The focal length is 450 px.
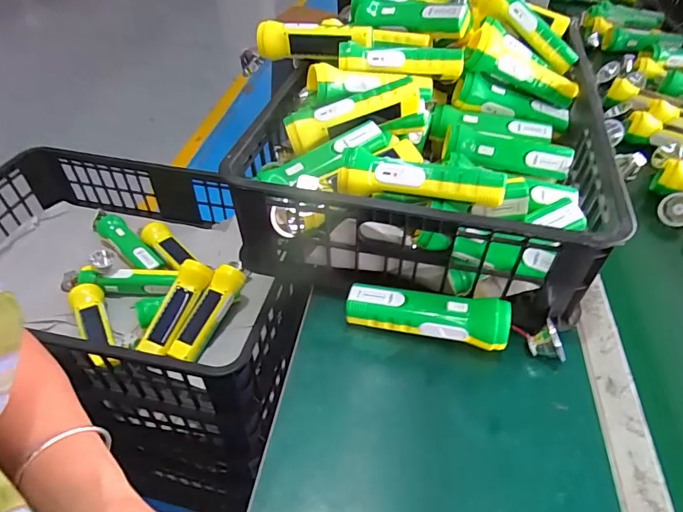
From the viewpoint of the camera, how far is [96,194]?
0.949 metres

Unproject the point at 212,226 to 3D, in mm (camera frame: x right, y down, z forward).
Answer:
(-263, -60, 915)

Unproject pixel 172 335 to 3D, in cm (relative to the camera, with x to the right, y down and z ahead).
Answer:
(-26.0, 12.2, 68.4)

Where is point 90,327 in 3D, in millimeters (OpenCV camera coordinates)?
(-407, 116, 726)

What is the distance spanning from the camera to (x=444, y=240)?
43.8 cm

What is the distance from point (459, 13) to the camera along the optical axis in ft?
2.013

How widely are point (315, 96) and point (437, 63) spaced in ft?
0.549

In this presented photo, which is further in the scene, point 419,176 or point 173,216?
point 173,216

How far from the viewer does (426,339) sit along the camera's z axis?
46.5cm

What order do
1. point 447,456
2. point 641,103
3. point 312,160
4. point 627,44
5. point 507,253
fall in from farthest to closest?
point 627,44 > point 641,103 > point 312,160 > point 507,253 > point 447,456

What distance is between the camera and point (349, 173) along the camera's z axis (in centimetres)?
45.3

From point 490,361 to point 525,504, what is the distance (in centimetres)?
13.6

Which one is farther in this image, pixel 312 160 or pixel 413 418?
pixel 312 160

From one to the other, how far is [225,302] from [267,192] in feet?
1.065

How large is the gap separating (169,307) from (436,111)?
0.496m

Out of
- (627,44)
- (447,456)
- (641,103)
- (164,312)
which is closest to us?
(447,456)

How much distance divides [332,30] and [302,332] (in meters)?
0.432

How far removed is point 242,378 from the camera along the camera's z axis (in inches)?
22.36

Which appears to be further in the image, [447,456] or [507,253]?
[507,253]

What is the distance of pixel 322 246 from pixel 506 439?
0.262m

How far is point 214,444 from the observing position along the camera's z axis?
717 mm

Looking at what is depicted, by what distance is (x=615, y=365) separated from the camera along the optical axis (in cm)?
44.7

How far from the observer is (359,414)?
16.03 inches
